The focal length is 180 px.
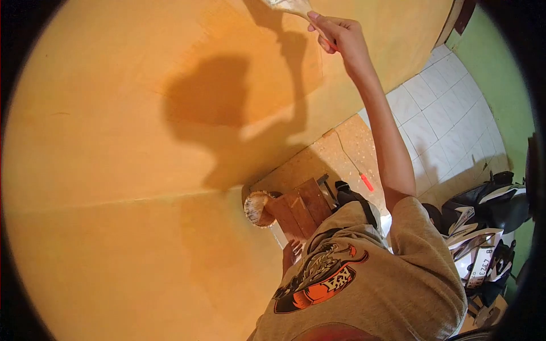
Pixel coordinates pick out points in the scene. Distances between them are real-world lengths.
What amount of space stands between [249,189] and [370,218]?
1365 millimetres

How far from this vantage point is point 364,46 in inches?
6.93

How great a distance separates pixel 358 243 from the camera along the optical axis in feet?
1.038

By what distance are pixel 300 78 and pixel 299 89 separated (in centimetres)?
6.9

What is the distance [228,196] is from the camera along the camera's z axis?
1.346 m

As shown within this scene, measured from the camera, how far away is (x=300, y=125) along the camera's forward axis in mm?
1008

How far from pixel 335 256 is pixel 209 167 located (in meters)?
0.764

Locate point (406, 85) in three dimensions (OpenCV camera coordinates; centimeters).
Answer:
(118.7, -80.7, 105.1)

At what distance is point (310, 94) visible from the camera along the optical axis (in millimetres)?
717

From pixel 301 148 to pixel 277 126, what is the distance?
616 mm

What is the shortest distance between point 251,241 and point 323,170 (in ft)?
2.601

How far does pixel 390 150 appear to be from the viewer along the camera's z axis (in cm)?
24.8

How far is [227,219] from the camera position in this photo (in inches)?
43.28

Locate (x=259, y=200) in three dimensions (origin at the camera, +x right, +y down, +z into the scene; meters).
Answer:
(-0.112, 0.206, 1.526)

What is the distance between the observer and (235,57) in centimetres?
34.7

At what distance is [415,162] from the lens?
1.076 meters

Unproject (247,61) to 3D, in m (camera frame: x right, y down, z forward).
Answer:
(-0.065, -0.296, 0.379)

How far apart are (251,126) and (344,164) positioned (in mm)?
900
